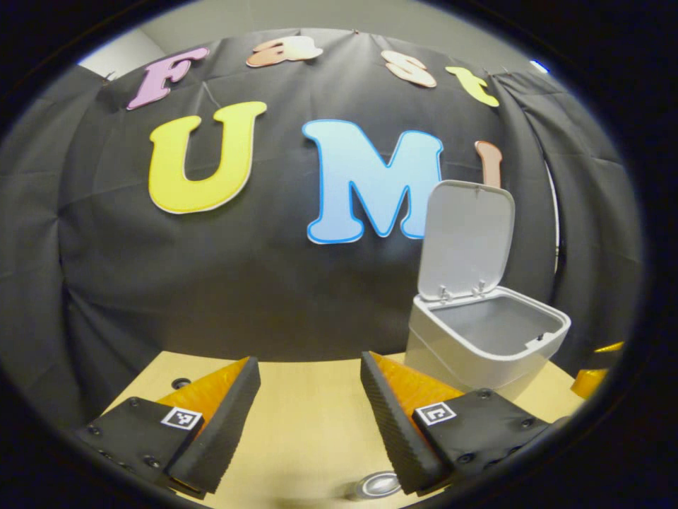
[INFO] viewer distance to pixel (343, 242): 0.495 m
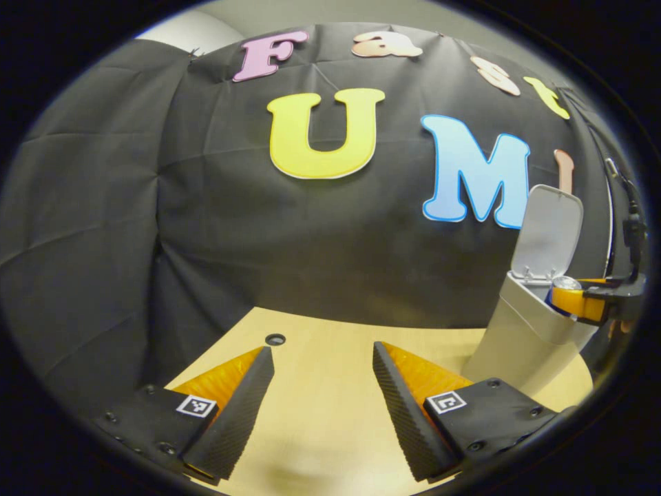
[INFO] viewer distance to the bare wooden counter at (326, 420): 0.289 m
